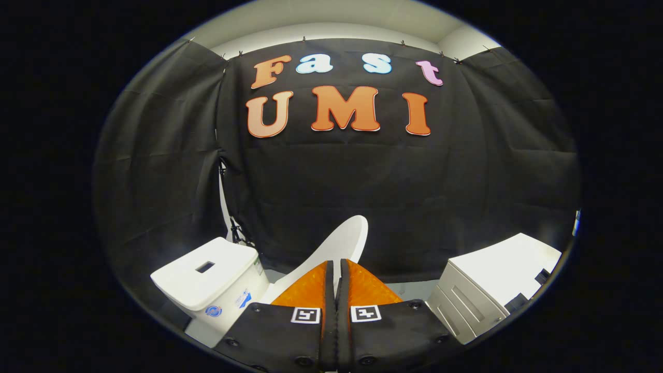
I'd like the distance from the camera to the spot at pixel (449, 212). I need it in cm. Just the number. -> 95.9
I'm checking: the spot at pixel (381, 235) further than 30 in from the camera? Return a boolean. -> True
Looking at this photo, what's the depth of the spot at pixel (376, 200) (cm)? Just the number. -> 102.2
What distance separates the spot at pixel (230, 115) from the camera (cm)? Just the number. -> 96.0
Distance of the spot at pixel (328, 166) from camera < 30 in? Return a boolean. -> False
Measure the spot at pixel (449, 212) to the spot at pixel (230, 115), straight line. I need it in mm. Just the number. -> 1802
